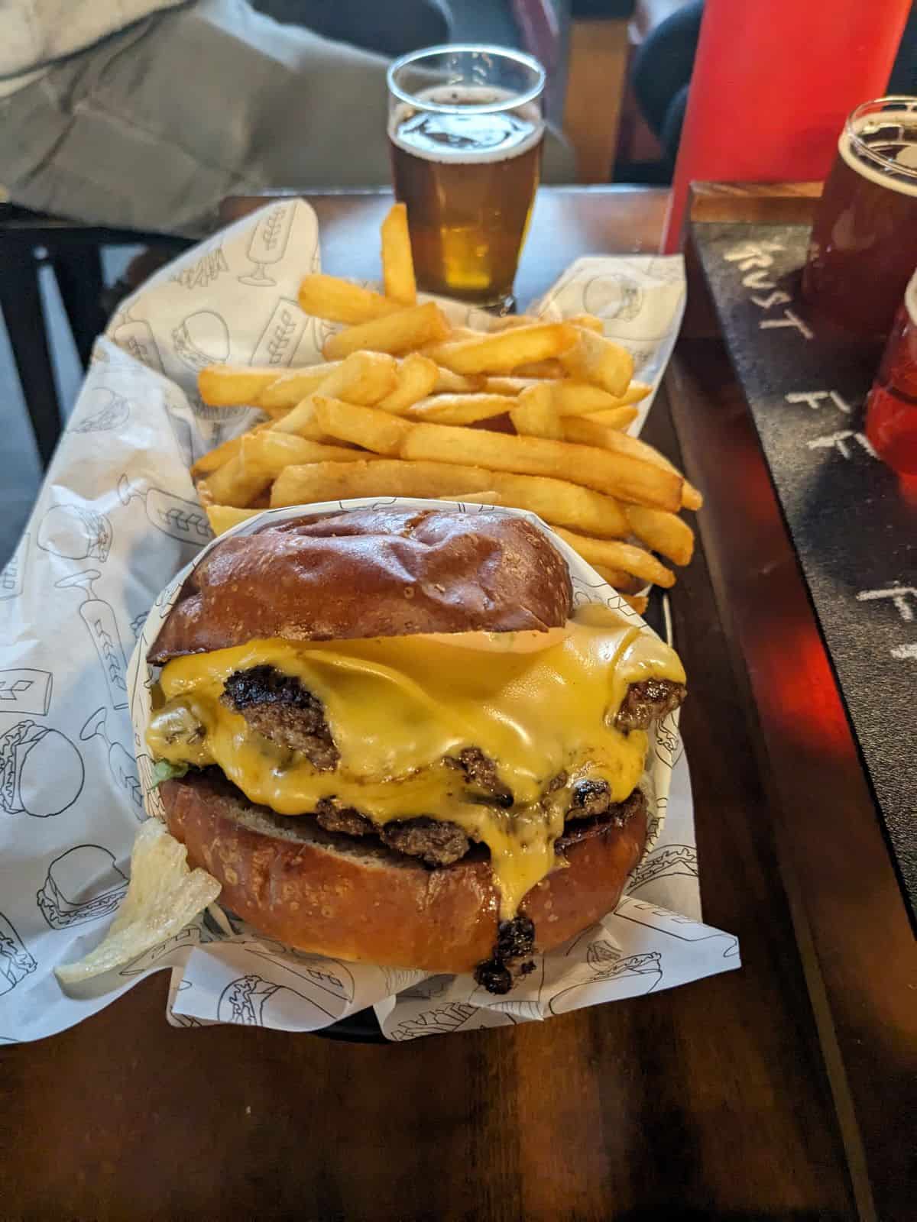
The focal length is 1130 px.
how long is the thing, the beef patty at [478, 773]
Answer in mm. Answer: 97 mm
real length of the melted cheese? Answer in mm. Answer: 117 mm
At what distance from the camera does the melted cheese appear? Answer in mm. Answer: 258 mm
